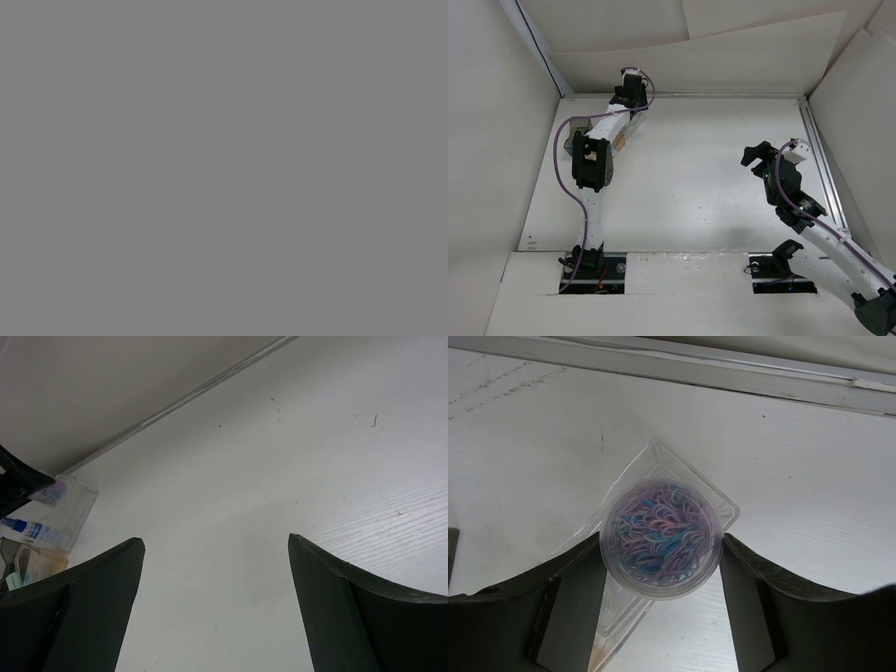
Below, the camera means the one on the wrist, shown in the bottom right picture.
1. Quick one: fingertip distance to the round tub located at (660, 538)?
Around 0.8 cm.
